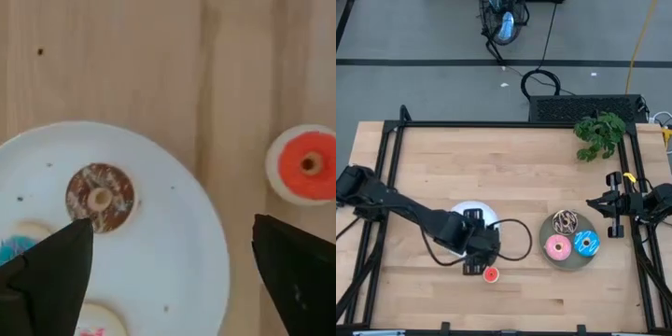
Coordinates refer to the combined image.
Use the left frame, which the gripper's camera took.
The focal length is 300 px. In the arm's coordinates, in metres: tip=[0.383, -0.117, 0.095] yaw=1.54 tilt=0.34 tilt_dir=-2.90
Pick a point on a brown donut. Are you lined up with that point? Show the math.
Brown donut: at (100, 197)
Spot straight below the gripper: (171, 196)
Error right in the picture ~ -0.045 m
Error up in the picture ~ 0.000 m
Picture right, in the arm's axes = (cos(yaw), sin(yaw)) = (cos(1.54), sin(1.54)) = (0.031, 1.000)
Picture up, in the arm's axes = (-sin(yaw), cos(yaw)) = (-1.000, 0.031)
Move = error right * picture right + error up * picture up = -0.045 * (0.031, 1.000) + 0.000 * (-1.000, 0.031) = (-0.001, -0.045) m
Target = tip + move = (0.383, -0.117) + (-0.001, -0.045) = (0.382, -0.162) m
Distance to move = sqrt((-0.001)**2 + (-0.045)**2) = 0.045 m
Lined up (within 0.02 m)? 0.045 >= 0.02, so no
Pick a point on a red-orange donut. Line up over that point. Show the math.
Red-orange donut: at (312, 165)
Spot straight below the gripper: (171, 196)
Error right in the picture ~ 0.085 m
Error up in the picture ~ 0.021 m
Picture right, in the arm's axes = (cos(yaw), sin(yaw)) = (cos(1.54), sin(1.54)) = (0.031, 1.000)
Picture up, in the arm's axes = (-sin(yaw), cos(yaw)) = (-1.000, 0.031)
Move = error right * picture right + error up * picture up = 0.085 * (0.031, 1.000) + 0.021 * (-1.000, 0.031) = (-0.018, 0.086) m
Target = tip + move = (0.383, -0.117) + (-0.018, 0.086) = (0.365, -0.031) m
Distance to move = sqrt((-0.018)**2 + 0.086**2) = 0.088 m
Lined up to begin with (within 0.02 m)? 0.088 >= 0.02, so no
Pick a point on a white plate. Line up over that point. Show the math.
White plate: at (159, 279)
Spot straight below the gripper: (171, 196)
Error right in the picture ~ -0.007 m
Error up in the picture ~ -0.058 m
Picture right, in the arm's axes = (cos(yaw), sin(yaw)) = (cos(1.54), sin(1.54)) = (0.031, 1.000)
Picture up, in the arm's axes = (-sin(yaw), cos(yaw)) = (-1.000, 0.031)
Move = error right * picture right + error up * picture up = -0.007 * (0.031, 1.000) + (-0.058) * (-1.000, 0.031) = (0.058, -0.009) m
Target = tip + move = (0.383, -0.117) + (0.058, -0.009) = (0.441, -0.126) m
Distance to move = sqrt(0.058**2 + (-0.009)**2) = 0.059 m
Lined up to begin with (within 0.02 m)? 0.059 >= 0.02, so no
